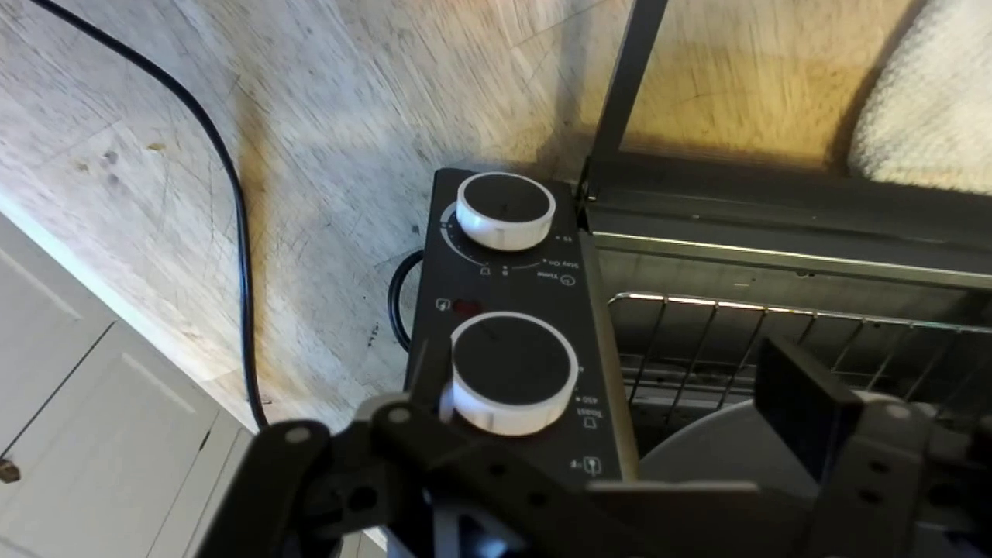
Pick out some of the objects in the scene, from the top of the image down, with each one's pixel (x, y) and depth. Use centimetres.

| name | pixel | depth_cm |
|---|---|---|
| white towel | [926, 120] | 27.4 |
| black power cord | [403, 269] | 31.2 |
| white cabinet | [49, 322] | 116.8 |
| metal wire rack | [696, 353] | 33.4 |
| white cabinet | [104, 465] | 120.6 |

